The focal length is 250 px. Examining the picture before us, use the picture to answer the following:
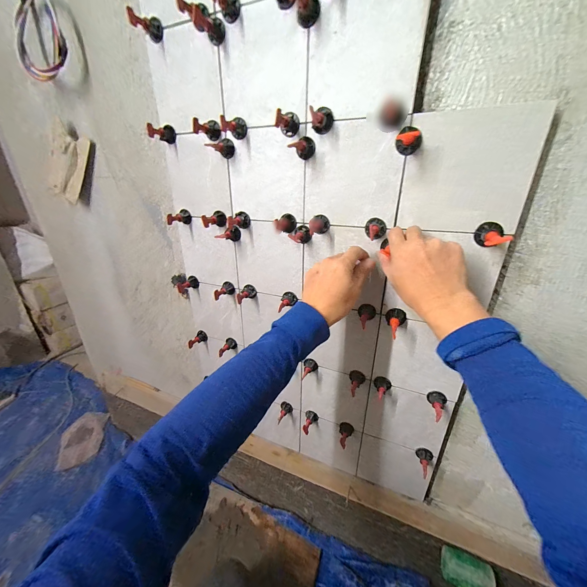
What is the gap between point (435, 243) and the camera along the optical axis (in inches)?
12.45

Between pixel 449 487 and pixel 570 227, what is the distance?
0.56m

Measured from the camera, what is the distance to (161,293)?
699mm

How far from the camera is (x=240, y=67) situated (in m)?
0.40

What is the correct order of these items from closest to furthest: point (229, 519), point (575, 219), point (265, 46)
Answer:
point (575, 219) < point (265, 46) < point (229, 519)

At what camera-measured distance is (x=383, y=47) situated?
322mm

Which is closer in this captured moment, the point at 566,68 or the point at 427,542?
the point at 566,68

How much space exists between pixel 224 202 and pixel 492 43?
433mm

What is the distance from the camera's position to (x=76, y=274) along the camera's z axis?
846 millimetres

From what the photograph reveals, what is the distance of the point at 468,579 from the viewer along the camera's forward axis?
56.3 centimetres

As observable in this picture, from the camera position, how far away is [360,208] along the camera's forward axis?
0.40 meters

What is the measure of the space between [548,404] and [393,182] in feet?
1.02

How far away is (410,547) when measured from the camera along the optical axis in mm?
697

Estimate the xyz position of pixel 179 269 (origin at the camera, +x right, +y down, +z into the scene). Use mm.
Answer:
(-287, -60, 639)

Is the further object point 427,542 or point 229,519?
point 229,519

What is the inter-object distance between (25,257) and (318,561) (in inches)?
81.50

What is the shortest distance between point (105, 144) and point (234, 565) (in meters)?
1.01

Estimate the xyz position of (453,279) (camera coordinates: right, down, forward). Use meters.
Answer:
(0.190, -0.016, 0.300)

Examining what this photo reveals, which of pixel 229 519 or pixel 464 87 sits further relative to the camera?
pixel 229 519

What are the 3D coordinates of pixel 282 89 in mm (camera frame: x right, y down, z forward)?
(-16, -312, 387)

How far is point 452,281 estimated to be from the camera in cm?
30.0

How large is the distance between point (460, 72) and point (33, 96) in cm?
92.3

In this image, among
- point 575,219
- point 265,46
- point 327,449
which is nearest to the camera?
point 575,219
